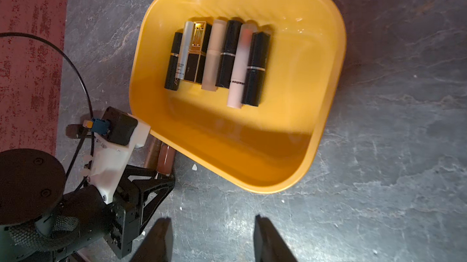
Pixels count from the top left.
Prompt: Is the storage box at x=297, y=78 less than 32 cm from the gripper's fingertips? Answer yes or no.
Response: yes

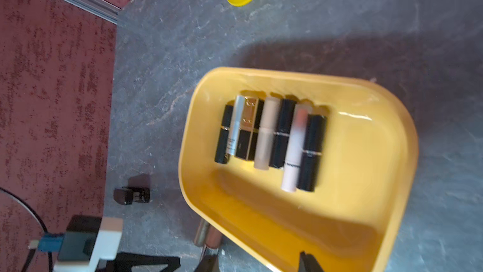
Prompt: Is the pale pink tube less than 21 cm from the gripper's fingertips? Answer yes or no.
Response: yes

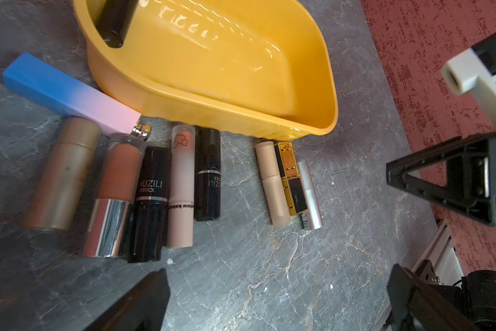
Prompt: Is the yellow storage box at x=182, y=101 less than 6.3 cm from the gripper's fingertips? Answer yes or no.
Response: no

